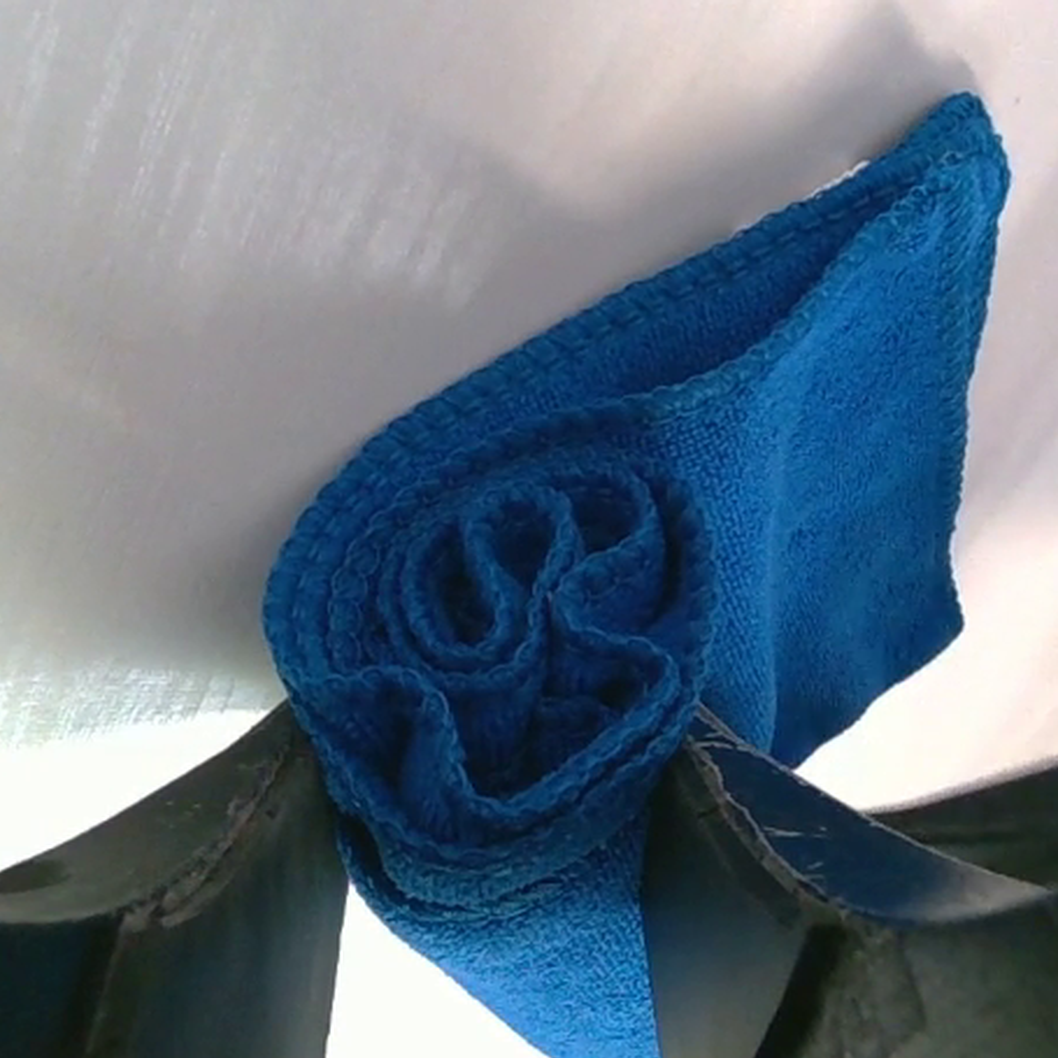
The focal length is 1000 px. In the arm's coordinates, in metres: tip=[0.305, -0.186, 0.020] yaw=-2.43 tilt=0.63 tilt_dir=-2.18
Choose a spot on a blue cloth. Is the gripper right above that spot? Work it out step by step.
Blue cloth: at (635, 535)
Going straight down, the gripper lands at: (441, 629)
Gap right in the picture ≈ 0.015 m
Gap up in the picture ≈ 0.031 m
Picture right, in the arm's axes = (cos(yaw), sin(yaw)) = (cos(-2.43), sin(-2.43)) = (-0.757, -0.653)
Picture up, in the arm's axes = (-sin(yaw), cos(yaw)) = (0.653, -0.757)
Move = gap right * picture right + gap up * picture up = 0.015 * (-0.757, -0.653) + 0.031 * (0.653, -0.757) = (0.009, -0.033) m
Target = tip + move = (0.305, -0.186) + (0.009, -0.033) = (0.314, -0.219) m
Length of the move = sqrt(0.009^2 + (-0.033)^2) = 0.034 m
Lined up (within 0.02 m)? 0.034 >= 0.02, so no
